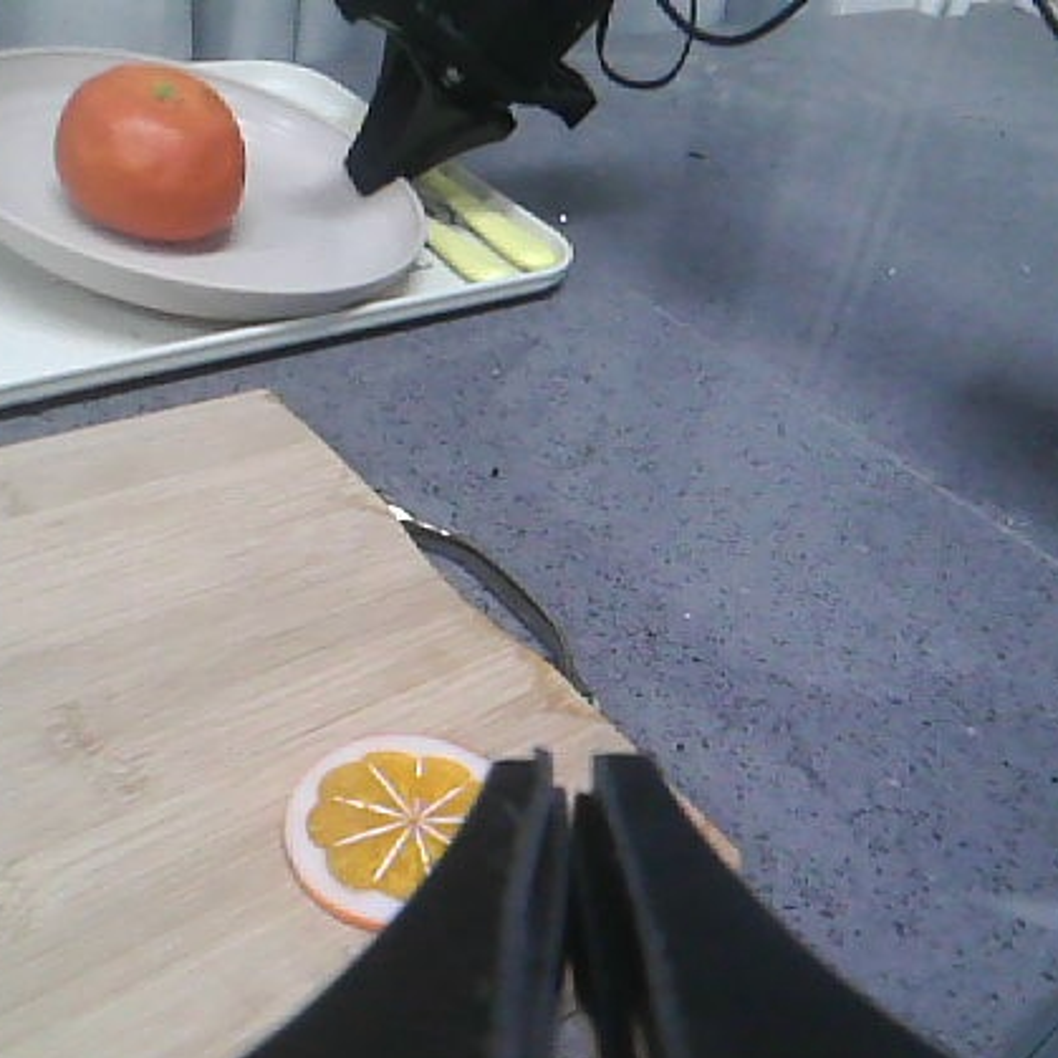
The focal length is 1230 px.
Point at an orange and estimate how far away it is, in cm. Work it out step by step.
Location: (150, 140)
Endpoints: (56, 152), (243, 152)
Size in the image = 243 - 56 = 187 px
True size ≈ 7.2 cm
Distance = focal length × true size / size in the image = 1230 × 7.2 / 187 = 47.4 cm
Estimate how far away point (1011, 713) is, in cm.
39.5
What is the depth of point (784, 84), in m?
0.910
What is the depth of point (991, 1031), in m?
0.302
